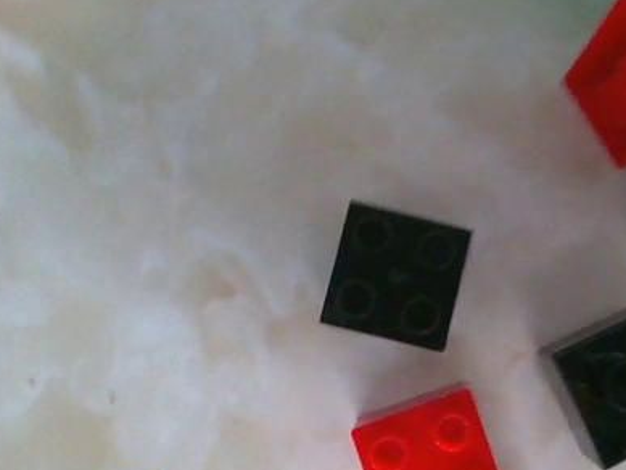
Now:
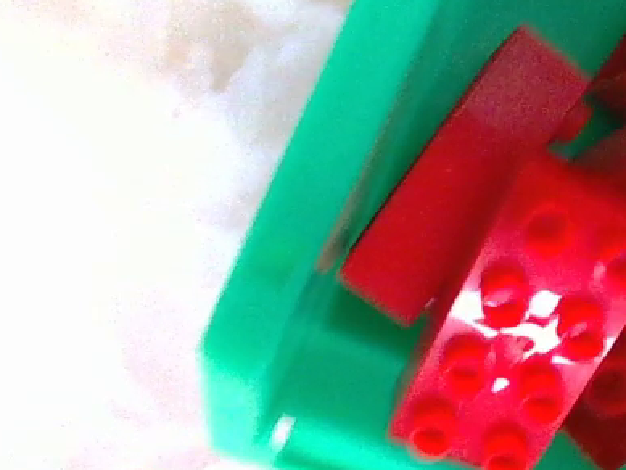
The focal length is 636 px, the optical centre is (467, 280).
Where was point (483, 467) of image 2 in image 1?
out of view
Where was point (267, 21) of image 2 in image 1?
out of view
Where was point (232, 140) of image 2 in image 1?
out of view
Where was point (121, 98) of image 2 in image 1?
out of view
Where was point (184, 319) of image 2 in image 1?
out of view
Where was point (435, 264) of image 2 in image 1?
out of view
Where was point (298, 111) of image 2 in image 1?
out of view
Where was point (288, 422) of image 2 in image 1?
out of view
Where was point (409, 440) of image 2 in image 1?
out of view
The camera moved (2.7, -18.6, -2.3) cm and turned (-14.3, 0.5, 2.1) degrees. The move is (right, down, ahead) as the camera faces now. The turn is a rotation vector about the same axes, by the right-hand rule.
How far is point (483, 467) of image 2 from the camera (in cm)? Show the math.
In image 1: out of view, so can't triangulate
Depth ≈ 12.7 cm
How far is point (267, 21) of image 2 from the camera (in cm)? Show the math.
In image 1: out of view, so can't triangulate
Depth ≈ 15.2 cm
